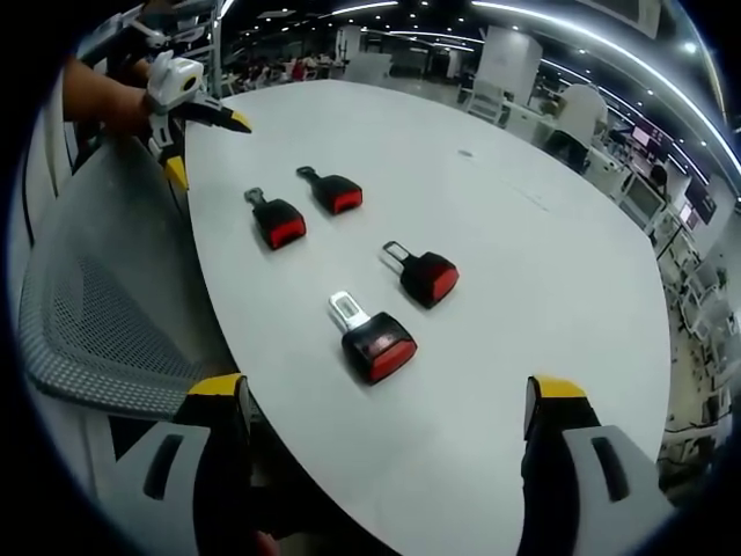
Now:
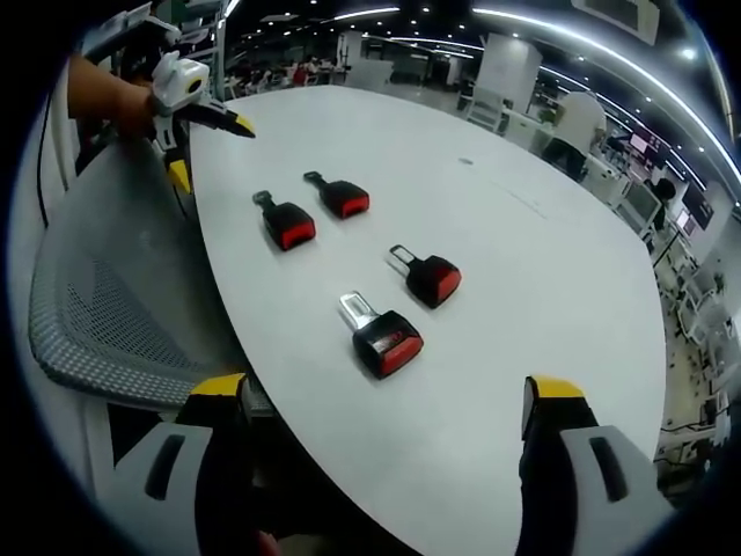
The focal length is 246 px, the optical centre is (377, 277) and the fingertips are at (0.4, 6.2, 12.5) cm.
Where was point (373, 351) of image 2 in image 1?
[363, 356]
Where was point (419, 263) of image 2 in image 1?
[414, 260]
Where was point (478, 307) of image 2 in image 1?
[476, 306]
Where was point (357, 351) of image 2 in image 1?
[347, 356]
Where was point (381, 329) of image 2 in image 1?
[372, 332]
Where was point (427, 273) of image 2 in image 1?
[422, 271]
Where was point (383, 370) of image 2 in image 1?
[374, 375]
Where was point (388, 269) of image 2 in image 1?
[381, 267]
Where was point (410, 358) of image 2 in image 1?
[402, 363]
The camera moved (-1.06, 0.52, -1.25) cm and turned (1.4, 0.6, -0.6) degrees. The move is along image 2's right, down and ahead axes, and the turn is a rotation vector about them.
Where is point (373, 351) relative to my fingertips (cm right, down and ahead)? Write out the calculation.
Same point in image 1: (363, 356)
Lens distortion: small
Corrected for the turn = (363, 356) rotated by (-1.4, -0.6, 0.6) degrees = (359, 363)
Shift in x = 359 − 373 = -14 px
Pixels from centre = 359 − 377 = -18 px
Depth = (focal length × move right − pixels from centre × move ahead) / shift = (246 × (-1.06) − (-18) × (-1.25)) / (-14) = (-260.76 − 22.5) / (-14) = -283.26 / (-14) = 20.2 cm
Right of the camera ≈ -0.4 cm
Down from the camera ≈ 6.3 cm
From the fingertips = (right, down, depth) − fingertips = (-0.4, 6.3, 20.2) − (0.4, 6.2, 12.5) = (-0.8, 0.1, 7.7) cm
Between the fingers? no
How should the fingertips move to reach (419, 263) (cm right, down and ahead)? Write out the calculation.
Same point in image 1: (414, 260)
Lens distortion: small
Corrected for the turn = (414, 260) rotated by (-1.4, -0.6, 0.6) degrees = (411, 266)
Shift in x = 411 − 419 = -8 px, too small to triangulate
Estimated depth ≈ 28.1 cm
Right of the camera = (x − centre x) × depth / focal length = (419 − 377) × 28.1 / 246 = 4.8 cm
Down from the camera = (y − centre y) × depth / focal length = (263 − 277) × 28.1 / 246 = -1.6 cm
From the fingertips = (right, down, depth) − fingertips = (4.8, -1.6, 28.1) − (0.4, 6.2, 12.5) = (4.4, -7.8, 15.6) cm
Between the fingers? no
